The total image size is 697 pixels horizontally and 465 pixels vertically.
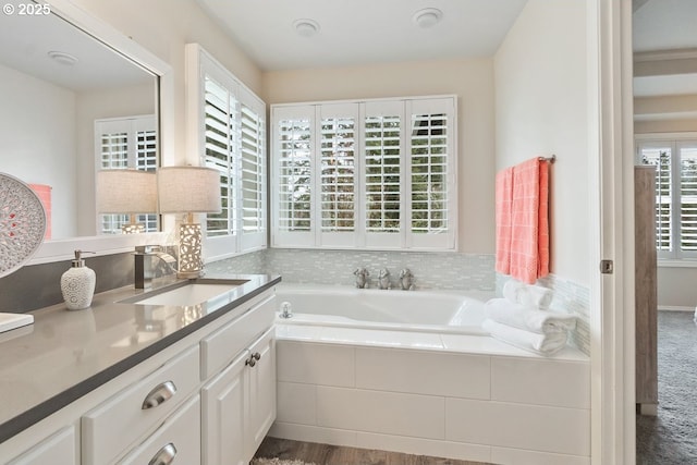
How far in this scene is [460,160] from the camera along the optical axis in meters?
2.79

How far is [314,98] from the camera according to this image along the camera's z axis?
2965 mm

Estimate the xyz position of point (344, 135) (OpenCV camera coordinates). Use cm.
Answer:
(-3, -82, 286)

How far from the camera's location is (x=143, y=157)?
5.24 feet

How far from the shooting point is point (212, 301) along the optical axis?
1203 millimetres

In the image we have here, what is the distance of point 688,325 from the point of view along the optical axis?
11.9ft

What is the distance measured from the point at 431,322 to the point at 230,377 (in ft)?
5.96

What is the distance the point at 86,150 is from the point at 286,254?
1.88 m

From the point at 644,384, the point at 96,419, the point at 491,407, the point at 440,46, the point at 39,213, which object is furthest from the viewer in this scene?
the point at 440,46

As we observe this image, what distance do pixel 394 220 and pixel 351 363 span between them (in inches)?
54.8

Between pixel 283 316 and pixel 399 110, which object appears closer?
pixel 283 316

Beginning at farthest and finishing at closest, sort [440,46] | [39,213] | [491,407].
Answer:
[440,46] → [491,407] → [39,213]

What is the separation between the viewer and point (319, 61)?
2.82m

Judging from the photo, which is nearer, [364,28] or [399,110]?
[364,28]

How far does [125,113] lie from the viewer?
4.96 feet

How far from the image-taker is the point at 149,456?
82 cm

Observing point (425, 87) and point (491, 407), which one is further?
point (425, 87)

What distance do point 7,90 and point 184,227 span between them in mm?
821

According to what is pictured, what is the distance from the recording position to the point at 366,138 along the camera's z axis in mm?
2832

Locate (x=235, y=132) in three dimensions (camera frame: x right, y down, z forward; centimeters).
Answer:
(-79, -70, 237)

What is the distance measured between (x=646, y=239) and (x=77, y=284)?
9.29 feet

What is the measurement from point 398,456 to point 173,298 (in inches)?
50.8

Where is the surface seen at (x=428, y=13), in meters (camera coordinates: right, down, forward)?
(0.51, -1.39, 2.13)
